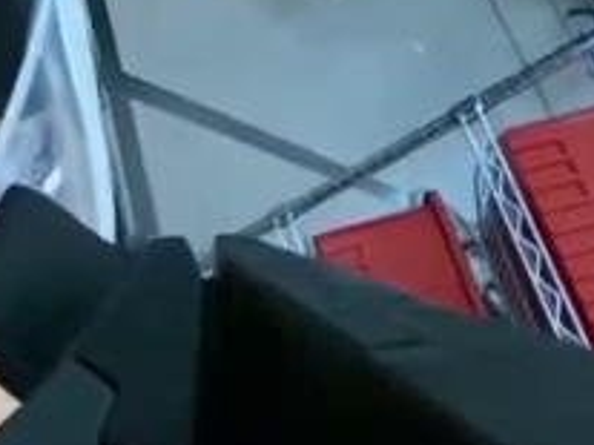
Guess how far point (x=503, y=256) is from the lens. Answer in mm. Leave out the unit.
1377

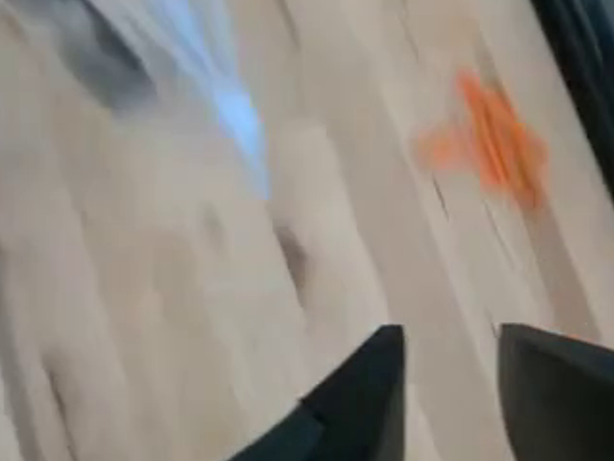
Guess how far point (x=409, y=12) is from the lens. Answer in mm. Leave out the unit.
388

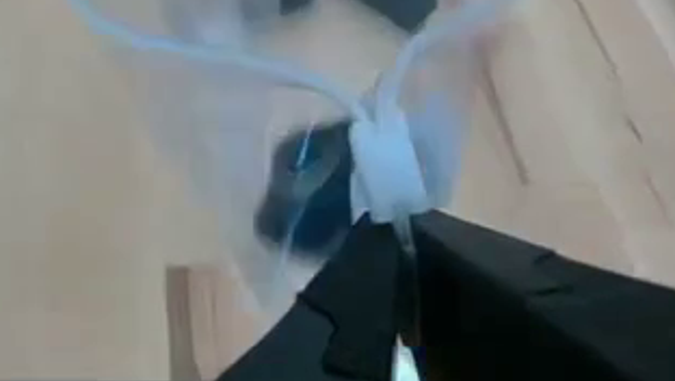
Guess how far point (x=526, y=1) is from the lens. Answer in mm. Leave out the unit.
421

